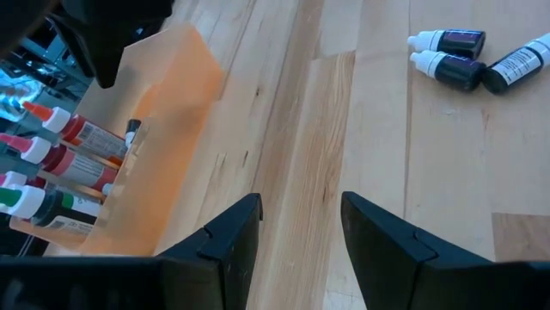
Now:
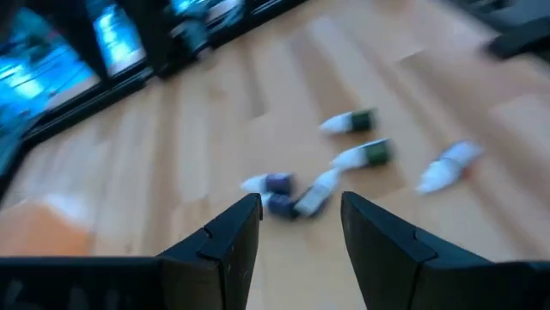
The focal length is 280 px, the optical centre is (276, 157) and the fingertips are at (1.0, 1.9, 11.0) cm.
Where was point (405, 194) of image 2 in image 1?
out of view
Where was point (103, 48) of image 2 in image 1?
out of view
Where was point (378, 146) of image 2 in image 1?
out of view
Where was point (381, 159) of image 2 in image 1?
out of view
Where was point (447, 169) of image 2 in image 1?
out of view
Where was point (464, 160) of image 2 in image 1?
out of view
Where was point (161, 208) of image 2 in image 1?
[299, 58]
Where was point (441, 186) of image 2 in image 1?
out of view
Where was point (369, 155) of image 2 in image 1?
out of view
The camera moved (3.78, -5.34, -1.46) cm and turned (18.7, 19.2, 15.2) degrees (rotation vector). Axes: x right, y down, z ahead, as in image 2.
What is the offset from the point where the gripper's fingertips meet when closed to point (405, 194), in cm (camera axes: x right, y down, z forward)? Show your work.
Same point in image 1: out of view, so can't triangulate
Depth by eye ≈ 21.2 cm
Right of the camera = (x - centre x) * depth / focal length = (405 - 276) * 21.2 / 280 = 9.8 cm
Down from the camera = (y - centre y) * depth / focal length = (194 - 157) * 21.2 / 280 = 2.8 cm
From the fingertips = (right, down, depth) - fingertips = (9.8, 2.8, 21.2) - (1.0, 1.9, 11.0) = (8.8, 0.9, 10.2) cm
Would the fingertips close on that exact spot? no
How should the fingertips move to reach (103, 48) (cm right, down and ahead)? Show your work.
Same point in image 1: out of view, so can't triangulate
Depth by eye ≈ 22.2 cm
Right of the camera ≈ -14.0 cm
Down from the camera ≈ -8.8 cm
From the fingertips = (right, down, depth) - fingertips = (-14.0, -8.8, 22.2) - (1.0, 1.9, 11.0) = (-15.0, -10.7, 11.2) cm
Would the fingertips close on that exact spot? no
